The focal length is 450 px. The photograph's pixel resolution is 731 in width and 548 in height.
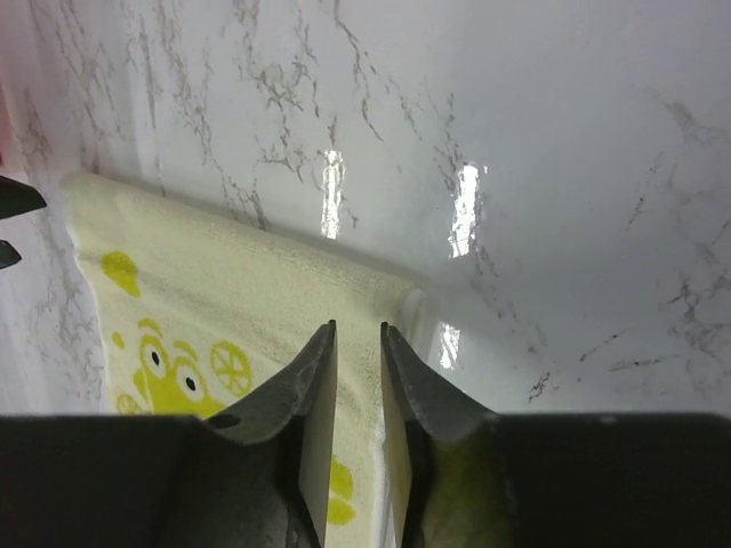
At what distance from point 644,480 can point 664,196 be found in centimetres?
10.1

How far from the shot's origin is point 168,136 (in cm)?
22.1

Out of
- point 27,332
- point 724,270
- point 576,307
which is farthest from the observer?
point 27,332

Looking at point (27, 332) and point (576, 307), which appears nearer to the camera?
point (576, 307)

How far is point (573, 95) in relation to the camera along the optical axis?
115mm

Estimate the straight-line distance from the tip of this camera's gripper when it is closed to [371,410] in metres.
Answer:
0.05

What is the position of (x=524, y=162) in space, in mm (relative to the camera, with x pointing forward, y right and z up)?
(126, 46, 32)

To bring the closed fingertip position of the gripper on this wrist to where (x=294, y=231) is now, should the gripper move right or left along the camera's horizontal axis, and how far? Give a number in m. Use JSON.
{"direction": "left", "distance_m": 0.027}

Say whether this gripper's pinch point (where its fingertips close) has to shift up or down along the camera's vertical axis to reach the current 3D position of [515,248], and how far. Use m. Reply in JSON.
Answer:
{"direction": "up", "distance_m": 0.029}

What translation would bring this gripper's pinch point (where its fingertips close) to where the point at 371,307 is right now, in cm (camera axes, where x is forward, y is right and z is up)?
(1.7, 0.5, 0.9)

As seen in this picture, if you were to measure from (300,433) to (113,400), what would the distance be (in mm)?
334

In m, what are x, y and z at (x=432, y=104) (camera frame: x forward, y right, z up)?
(0.137, 0.021, 0.053)

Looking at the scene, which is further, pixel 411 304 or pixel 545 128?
pixel 411 304

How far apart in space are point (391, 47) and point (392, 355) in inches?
3.78

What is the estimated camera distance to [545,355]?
13.8 centimetres

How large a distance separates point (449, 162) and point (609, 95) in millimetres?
46

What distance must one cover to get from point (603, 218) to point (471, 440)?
0.10 metres

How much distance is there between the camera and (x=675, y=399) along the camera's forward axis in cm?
12.0

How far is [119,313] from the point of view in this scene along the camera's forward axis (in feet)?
0.96

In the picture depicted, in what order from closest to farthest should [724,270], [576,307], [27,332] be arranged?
1. [724,270]
2. [576,307]
3. [27,332]

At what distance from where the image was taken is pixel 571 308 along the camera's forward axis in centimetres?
13.0

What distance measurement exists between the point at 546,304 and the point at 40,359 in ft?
1.66

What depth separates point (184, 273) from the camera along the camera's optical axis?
234 millimetres

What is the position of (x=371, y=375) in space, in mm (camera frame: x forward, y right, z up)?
(174, 3, -39)

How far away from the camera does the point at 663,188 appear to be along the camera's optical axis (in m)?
0.11

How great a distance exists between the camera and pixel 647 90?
106mm
